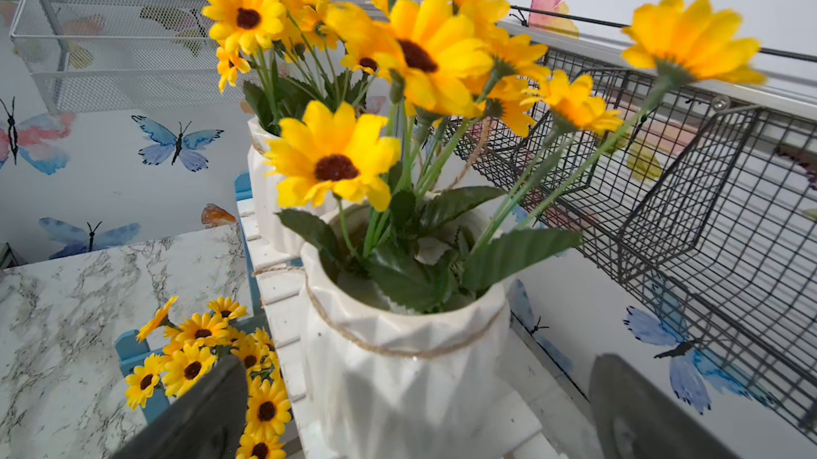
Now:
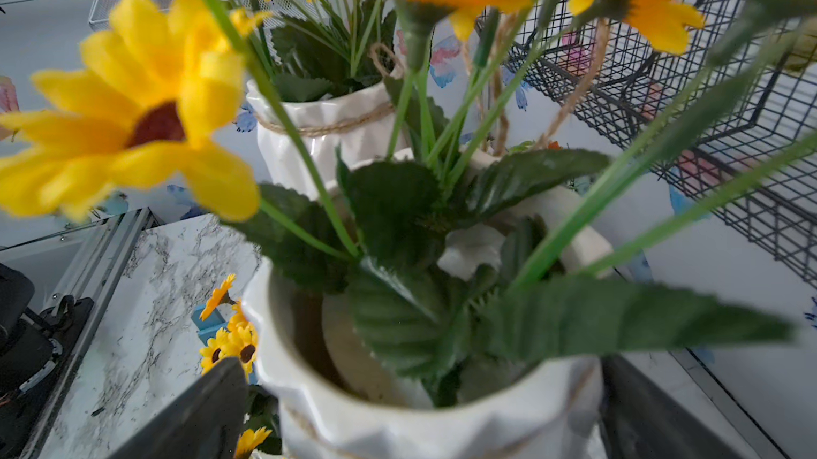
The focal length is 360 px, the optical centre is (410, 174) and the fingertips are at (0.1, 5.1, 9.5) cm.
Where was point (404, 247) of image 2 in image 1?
[397, 246]
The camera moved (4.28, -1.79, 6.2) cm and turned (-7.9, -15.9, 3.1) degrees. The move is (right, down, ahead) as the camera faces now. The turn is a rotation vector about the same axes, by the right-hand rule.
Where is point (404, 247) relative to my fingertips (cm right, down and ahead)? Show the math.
Same point in image 1: (397, 246)
Lens distortion: small
With the camera's turn undone = (397, 246) rotated by (7.9, 15.9, -3.1) degrees = (501, 194)
Parallax in x = 501 - 404 = 97 px
Pixels from centre = 501 - 410 = 91 px
Depth = (focal length · move right - pixels from centre · move ahead) / parallax = (360 · 4.28 - 91 · 6.2) / 97 = (1540.8 - 564.2) / 97 = 976.6 / 97 = 10.1 cm
Right of the camera ≈ -0.1 cm
Down from the camera ≈ 1.9 cm
Offset = (right, down, depth) - fingertips = (-0.1, 1.9, 10.1) - (0.1, 5.1, 9.5) = (-0.2, -3.2, 0.6) cm
Would the fingertips close on that exact spot? no
